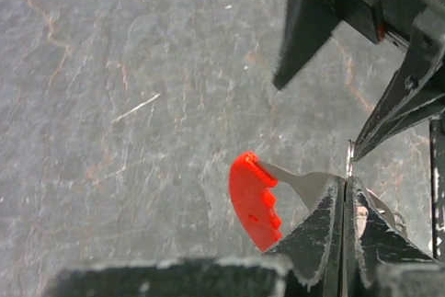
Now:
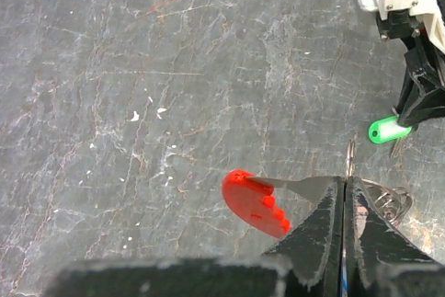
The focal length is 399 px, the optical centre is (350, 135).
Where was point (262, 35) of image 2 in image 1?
[197, 177]
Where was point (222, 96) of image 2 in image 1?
[170, 245]
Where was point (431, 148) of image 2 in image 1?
hidden
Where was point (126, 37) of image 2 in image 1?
[64, 210]
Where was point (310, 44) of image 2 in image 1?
hidden
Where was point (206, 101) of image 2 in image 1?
[155, 254]
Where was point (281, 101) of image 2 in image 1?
[227, 236]
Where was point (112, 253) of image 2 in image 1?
out of view
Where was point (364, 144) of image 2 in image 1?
hidden
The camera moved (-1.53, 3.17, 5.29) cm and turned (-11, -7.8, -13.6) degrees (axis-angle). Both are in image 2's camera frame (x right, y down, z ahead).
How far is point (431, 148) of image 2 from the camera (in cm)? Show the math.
In image 1: hidden, so can't triangulate
Estimated depth ≈ 39.4 cm
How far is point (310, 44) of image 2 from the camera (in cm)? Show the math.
In image 1: hidden, so can't triangulate
Estimated depth ≈ 43.3 cm
